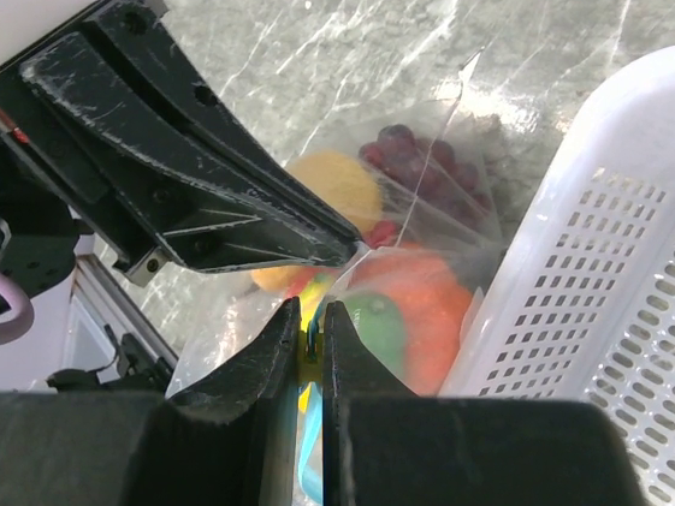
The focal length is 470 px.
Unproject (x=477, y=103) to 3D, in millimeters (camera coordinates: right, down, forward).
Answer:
(96, -102, 324)

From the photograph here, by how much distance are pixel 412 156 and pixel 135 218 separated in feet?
0.685

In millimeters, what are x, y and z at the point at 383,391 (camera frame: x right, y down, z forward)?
(8, 23, 79)

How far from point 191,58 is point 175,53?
1.360 ft

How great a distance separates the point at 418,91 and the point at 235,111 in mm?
220

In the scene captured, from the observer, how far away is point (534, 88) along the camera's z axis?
29.9 centimetres

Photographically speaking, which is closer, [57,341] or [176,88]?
[176,88]

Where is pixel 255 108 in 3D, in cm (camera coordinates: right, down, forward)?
(-8.2, -14.5, 47.3)

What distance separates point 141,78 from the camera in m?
0.161

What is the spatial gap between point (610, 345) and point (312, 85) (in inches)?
12.17

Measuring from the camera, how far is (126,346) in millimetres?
658

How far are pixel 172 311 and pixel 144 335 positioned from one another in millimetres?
79

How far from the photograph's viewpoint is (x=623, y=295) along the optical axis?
10.21 inches

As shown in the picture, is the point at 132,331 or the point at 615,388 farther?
the point at 132,331

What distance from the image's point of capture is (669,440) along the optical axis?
25.8cm

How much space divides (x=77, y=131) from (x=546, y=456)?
0.564ft

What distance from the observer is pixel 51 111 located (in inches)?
6.03

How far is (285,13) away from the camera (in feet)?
1.438

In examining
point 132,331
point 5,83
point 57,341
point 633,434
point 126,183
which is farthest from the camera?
point 57,341

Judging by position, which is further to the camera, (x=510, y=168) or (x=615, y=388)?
(x=510, y=168)

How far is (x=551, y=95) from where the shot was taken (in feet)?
0.961

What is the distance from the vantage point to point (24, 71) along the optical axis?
0.476 ft

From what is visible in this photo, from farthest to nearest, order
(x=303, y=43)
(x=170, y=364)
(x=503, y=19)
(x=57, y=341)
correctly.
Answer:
(x=57, y=341) > (x=170, y=364) > (x=303, y=43) > (x=503, y=19)
